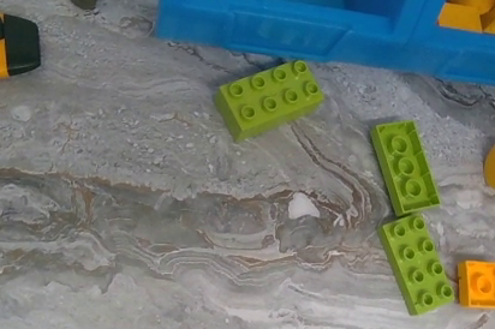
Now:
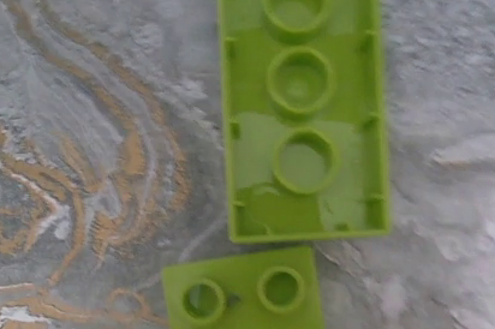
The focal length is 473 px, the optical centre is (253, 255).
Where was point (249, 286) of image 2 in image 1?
[407, 226]
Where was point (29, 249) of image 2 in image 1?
[333, 230]
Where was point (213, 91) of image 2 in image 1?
[375, 173]
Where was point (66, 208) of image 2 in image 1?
[341, 215]
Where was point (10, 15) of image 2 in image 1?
[310, 156]
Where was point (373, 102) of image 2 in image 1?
[426, 170]
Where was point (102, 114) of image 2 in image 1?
[344, 184]
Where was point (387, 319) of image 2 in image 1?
[440, 235]
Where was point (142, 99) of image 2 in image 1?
[355, 178]
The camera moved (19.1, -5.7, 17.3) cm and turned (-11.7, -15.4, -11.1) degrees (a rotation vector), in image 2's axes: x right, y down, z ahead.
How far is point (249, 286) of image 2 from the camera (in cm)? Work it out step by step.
In image 1: (407, 226)
Lens distortion: small
Corrected for the turn = (407, 226) rotated by (11.7, 15.4, 11.1) degrees = (586, 165)
Parallax in x = 586 − 249 = 337 px
Pixels from centre = 586 − 253 = 333 px
Depth = (focal length × move right − pixels from centre × move ahead) / parallax = (473 × 19.1 − 333 × 17.3) / 337 = (9034.3 − 5760.9) / 337 = 3273.4 / 337 = 9.7 cm
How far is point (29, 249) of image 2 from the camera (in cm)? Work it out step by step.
In image 1: (333, 230)
Lens distortion: small
Corrected for the turn = (333, 230) rotated by (11.7, 15.4, 11.1) degrees = (492, 155)
Parallax in x = 492 − 29 = 463 px
Pixels from centre = 492 − 253 = 239 px
Depth = (focal length × move right − pixels from centre × move ahead) / parallax = (473 × 19.1 − 239 × 17.3) / 463 = (9034.3 − 4134.7) / 463 = 4899.6 / 463 = 10.6 cm
